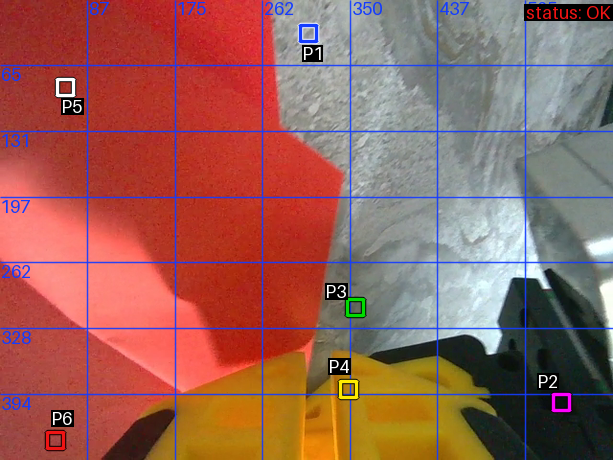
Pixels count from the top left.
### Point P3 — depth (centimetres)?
13.5 cm

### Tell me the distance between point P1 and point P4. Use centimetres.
7.7 cm

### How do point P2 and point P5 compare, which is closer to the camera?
Point P5

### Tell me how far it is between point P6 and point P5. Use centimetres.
6.4 cm

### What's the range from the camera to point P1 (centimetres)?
8.6 cm

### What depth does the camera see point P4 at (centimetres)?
7.0 cm

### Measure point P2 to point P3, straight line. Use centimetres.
6.5 cm

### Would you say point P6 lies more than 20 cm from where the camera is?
No

